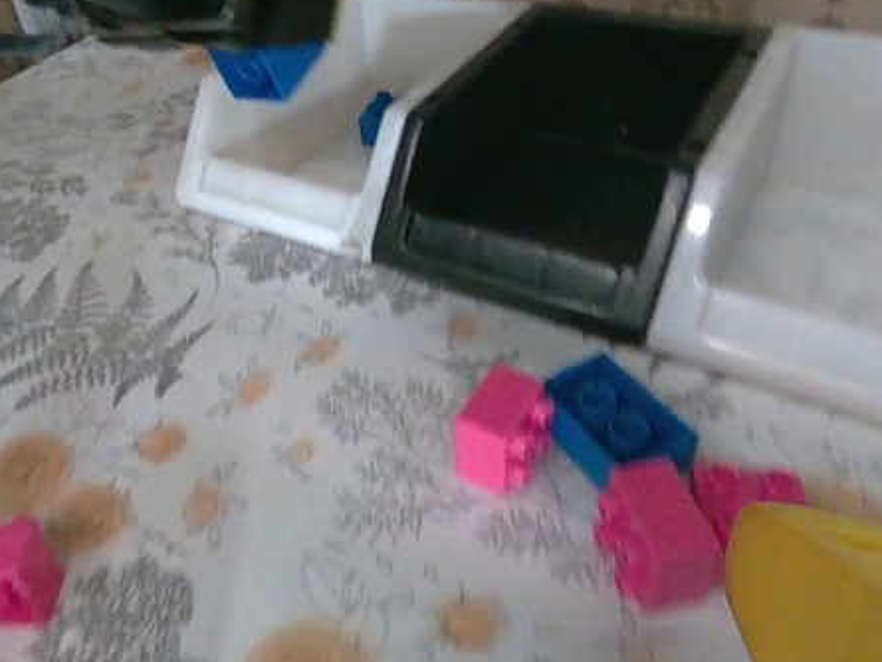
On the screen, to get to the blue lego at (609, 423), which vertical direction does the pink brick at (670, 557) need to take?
up
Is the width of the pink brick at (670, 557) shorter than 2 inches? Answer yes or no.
Yes.
